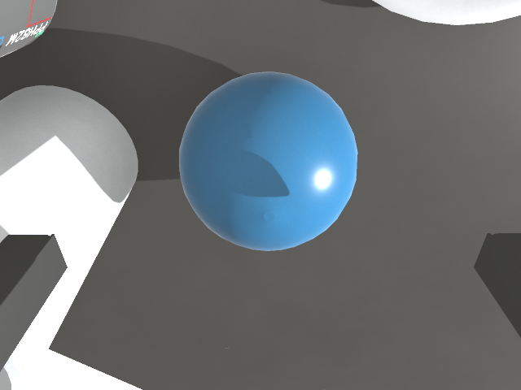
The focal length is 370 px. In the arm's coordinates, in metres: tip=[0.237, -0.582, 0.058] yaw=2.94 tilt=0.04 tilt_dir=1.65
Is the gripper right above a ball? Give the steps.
Ball: at (268, 161)
Going straight down, the gripper lands at: (267, 197)
Offset right in the image ≈ 0.001 m
Offset up in the image ≈ 0.010 m
Image right, in the arm's axes = (cos(yaw), sin(yaw)) = (cos(2.94), sin(2.94)) = (-0.980, 0.200)
Image up, in the arm's axes = (-sin(yaw), cos(yaw)) = (-0.200, -0.980)
Move = offset right × image right + offset up × image up = 0.001 × (-0.980, 0.200) + 0.010 × (-0.200, -0.980) = (-0.003, -0.010) m
New position = tip + move = (0.237, -0.582) + (-0.003, -0.010) = (0.234, -0.592) m
Distance to move = √((-0.003)² + (-0.010)²) = 0.010 m
Lined up (within 0.02 m)? 0.010 < 0.02, so yes
